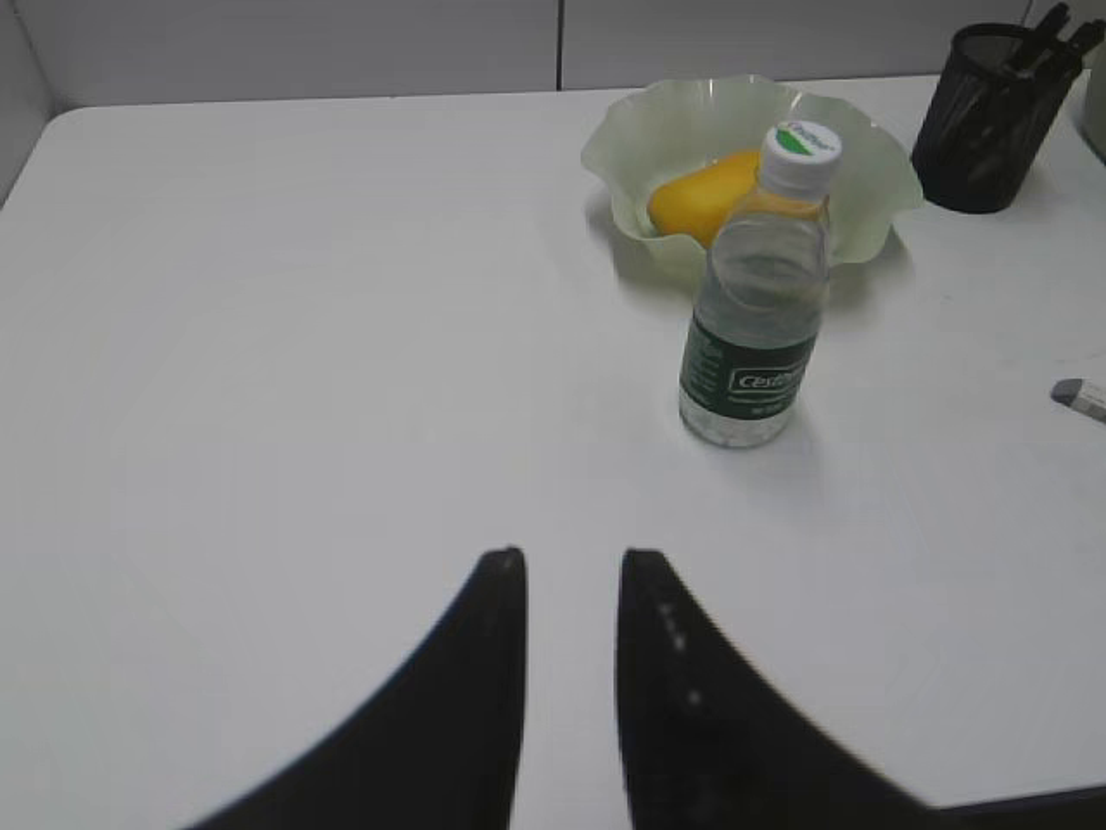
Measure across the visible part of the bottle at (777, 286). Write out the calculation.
True span ≈ 5.3 cm
Endpoints: (708, 268), (821, 298)
Span in the image = √((821 - 708)² + (298 - 268)²) = 117 px
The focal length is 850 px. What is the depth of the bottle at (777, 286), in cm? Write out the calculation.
Distance from the camera = focal length × true span / span in the image = 850 × 5.3 / 117 = 38.5 cm
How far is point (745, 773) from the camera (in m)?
0.068
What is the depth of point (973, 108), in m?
0.556
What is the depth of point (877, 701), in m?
0.361
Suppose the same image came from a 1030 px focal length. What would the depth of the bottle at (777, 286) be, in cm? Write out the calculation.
Distance from the camera = focal length × true span / span in the image = 1030 × 5.3 / 117 = 46.7 cm
